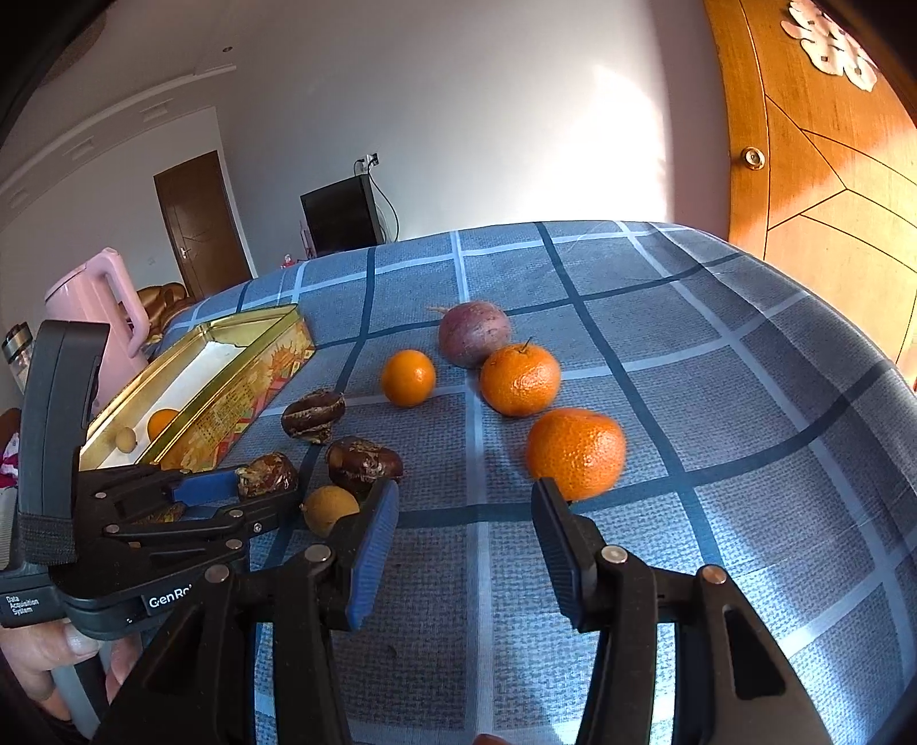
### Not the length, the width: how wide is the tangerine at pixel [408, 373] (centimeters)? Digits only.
3.6

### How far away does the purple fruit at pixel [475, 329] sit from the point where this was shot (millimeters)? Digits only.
234

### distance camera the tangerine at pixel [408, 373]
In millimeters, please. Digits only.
220

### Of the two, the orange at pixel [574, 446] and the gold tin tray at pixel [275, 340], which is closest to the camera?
orange

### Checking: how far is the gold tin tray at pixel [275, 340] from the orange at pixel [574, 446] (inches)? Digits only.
10.2

